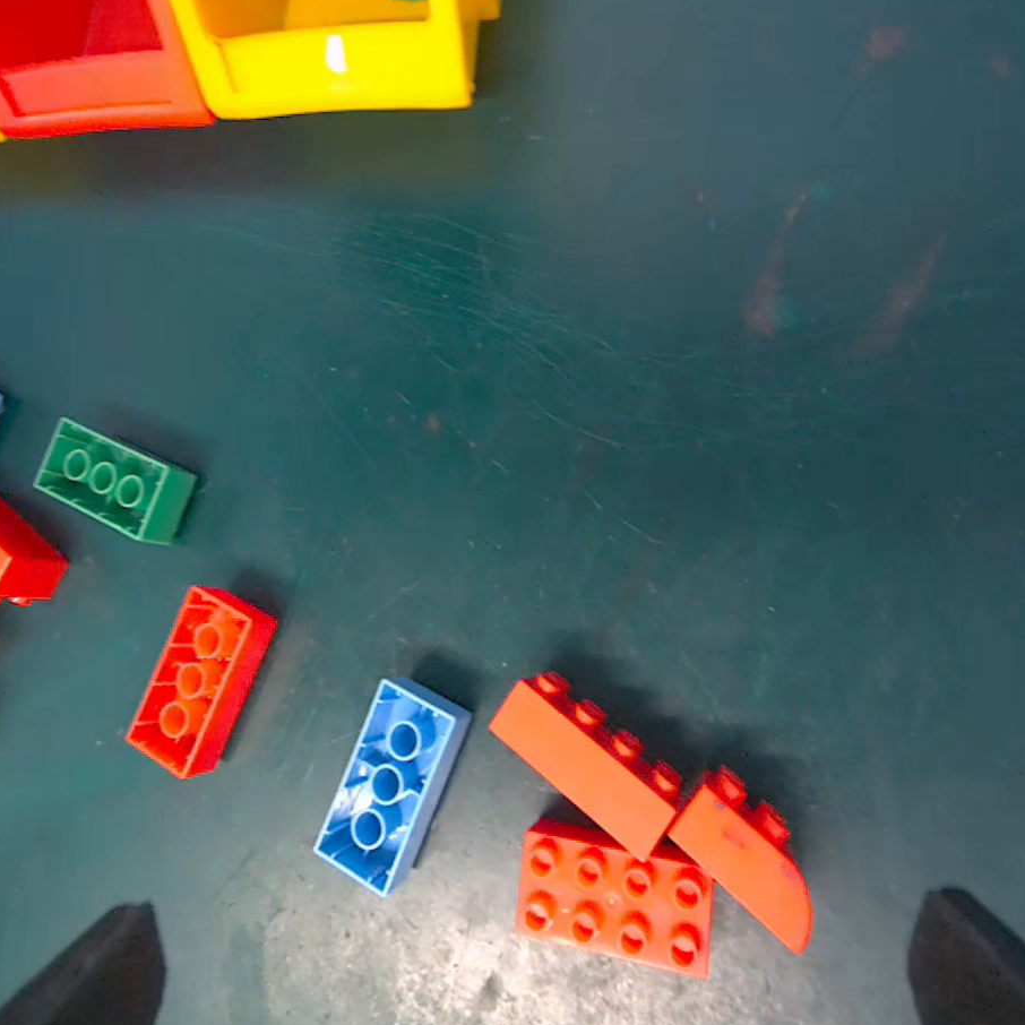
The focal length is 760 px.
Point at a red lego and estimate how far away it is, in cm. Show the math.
Location: (221, 632)
Opposite edges: (165, 766), (237, 598)
Span in pixels = sqrt((237 - 165)^2 + (766 - 598)^2) = 183 px
Physical span: about 6.9 cm
Distance from the camera = focal length * physical span / span in pixels = 760 * 6.9 / 183 = 28.7 cm
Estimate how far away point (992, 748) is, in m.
0.248
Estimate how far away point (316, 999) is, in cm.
29.3
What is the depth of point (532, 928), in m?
0.254
